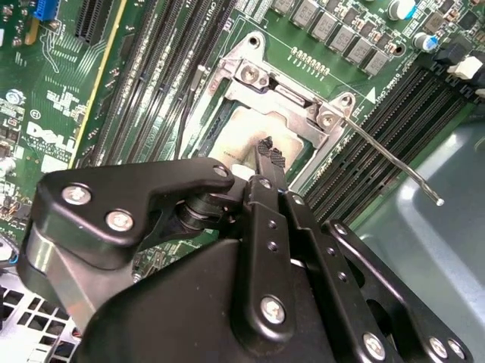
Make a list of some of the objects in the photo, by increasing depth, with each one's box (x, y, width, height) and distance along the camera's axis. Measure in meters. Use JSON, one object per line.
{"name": "black memory slot", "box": [74, 0, 39, 45], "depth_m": 0.125}
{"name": "white plastic connector", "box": [448, 56, 35, 24], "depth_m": 0.129}
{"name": "cylindrical capacitor", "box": [413, 32, 25, 20], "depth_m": 0.133}
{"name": "black memory slot", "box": [92, 0, 76, 165], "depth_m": 0.134}
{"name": "black memory slot", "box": [127, 0, 83, 163], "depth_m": 0.136}
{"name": "black memory slot", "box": [107, 0, 77, 163], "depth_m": 0.137}
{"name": "green motherboard", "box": [0, 0, 485, 242], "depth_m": 0.149}
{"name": "black memory slot", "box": [305, 62, 169, 161], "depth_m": 0.153}
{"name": "white plastic grid", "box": [0, 271, 80, 92], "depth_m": 0.226}

